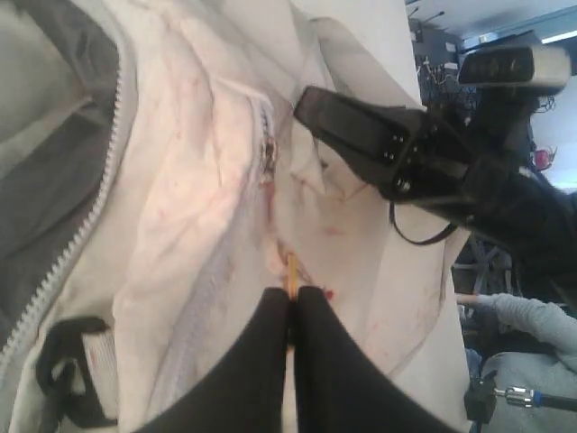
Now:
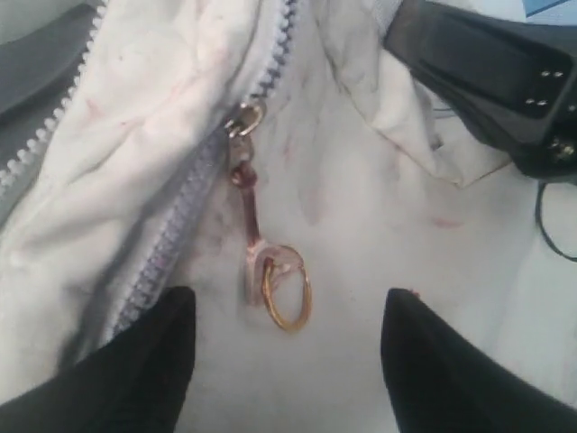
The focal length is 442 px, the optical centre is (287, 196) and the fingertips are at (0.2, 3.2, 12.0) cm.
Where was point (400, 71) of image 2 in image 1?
[304, 131]
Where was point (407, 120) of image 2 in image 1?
[310, 162]
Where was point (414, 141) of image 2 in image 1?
[313, 175]
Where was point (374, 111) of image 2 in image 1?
[290, 160]
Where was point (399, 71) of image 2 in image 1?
[304, 131]
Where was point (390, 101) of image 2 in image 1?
[299, 152]
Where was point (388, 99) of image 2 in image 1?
[298, 151]
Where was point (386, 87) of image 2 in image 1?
[296, 143]
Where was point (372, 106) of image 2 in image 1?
[289, 157]
